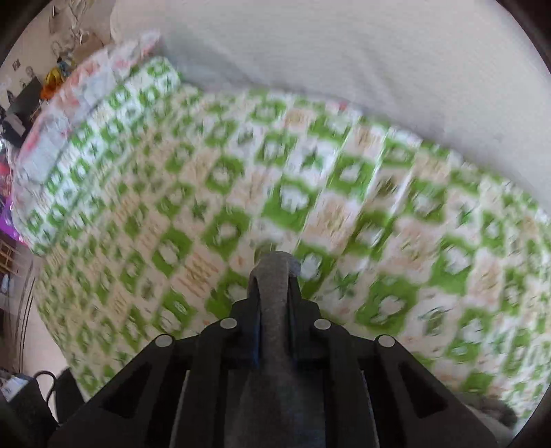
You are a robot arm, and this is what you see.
### How do the spot at pixel [298, 368] and the spot at pixel [250, 312] compare, which is closer to the camera?
the spot at pixel [298, 368]

### How do the spot at pixel [127, 272] and the spot at pixel [162, 191] compare, which is closer to the camera?
the spot at pixel [127, 272]

### How do the spot at pixel [281, 245] and the spot at pixel [187, 97] compare, which is closer to the camera?
the spot at pixel [281, 245]

